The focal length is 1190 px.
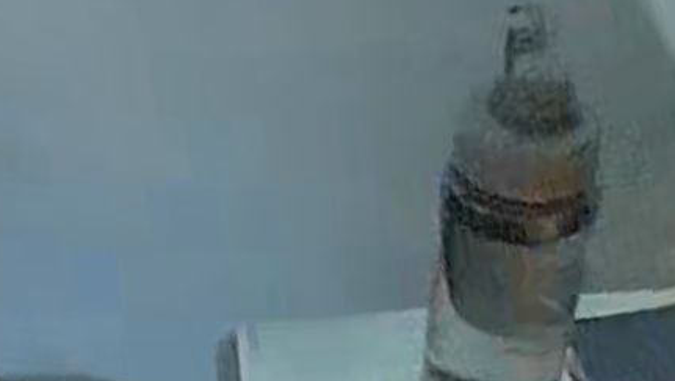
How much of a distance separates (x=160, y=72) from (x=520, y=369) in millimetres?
314

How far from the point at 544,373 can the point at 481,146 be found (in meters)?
0.184

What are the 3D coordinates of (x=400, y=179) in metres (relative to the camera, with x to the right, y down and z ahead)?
(0.037, -0.007, 0.712)

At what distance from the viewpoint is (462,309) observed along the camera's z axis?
773 mm

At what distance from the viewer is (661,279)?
33.23 inches

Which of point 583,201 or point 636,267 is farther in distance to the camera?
point 636,267

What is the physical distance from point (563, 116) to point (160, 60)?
305 millimetres

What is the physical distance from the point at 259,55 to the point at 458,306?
0.210 metres

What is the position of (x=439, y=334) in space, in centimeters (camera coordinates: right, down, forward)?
(6.7, 9.5, 78.6)

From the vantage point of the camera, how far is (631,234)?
0.812 m

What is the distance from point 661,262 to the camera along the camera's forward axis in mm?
832

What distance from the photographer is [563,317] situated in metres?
0.745

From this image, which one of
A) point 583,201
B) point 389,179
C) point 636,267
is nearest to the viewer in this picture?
point 583,201

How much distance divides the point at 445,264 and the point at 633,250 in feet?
0.509

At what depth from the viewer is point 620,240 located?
81.5 cm

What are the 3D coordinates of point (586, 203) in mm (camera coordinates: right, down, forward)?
(137, 7, 649)

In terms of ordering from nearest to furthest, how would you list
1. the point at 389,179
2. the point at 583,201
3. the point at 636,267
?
1. the point at 583,201
2. the point at 389,179
3. the point at 636,267

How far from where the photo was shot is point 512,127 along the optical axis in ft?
2.092

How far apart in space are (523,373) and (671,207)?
0.495ft

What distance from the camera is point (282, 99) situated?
0.748m

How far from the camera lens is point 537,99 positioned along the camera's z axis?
62.7cm
